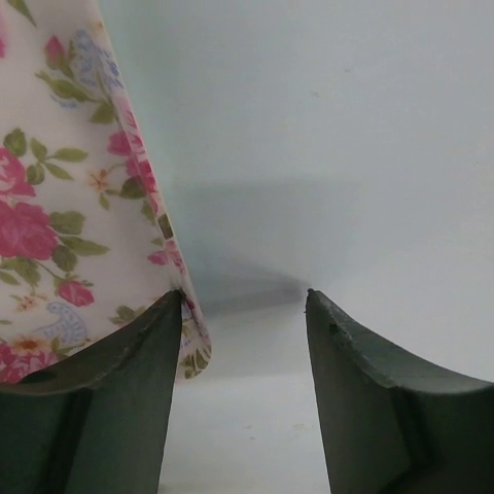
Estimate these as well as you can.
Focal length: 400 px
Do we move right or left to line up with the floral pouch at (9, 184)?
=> left
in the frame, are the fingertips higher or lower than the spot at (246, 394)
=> higher
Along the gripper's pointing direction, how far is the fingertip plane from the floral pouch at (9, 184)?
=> approx. 0.8 centimeters
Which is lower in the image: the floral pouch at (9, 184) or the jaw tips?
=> the jaw tips
